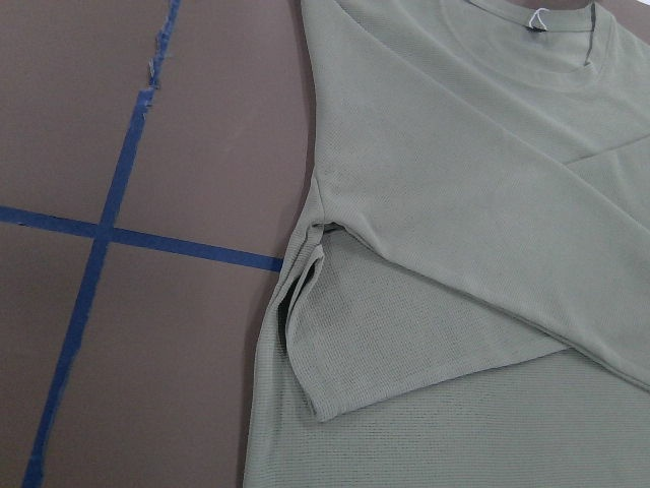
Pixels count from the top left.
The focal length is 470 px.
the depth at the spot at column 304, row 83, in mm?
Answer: 388 millimetres
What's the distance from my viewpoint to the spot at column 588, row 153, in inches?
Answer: 17.7 inches
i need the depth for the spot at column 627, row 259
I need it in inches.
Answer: 16.4 inches
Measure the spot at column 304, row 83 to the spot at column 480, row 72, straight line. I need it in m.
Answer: 0.176 metres
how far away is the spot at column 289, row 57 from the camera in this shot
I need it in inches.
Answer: 15.5 inches
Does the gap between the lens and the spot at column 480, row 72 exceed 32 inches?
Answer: No
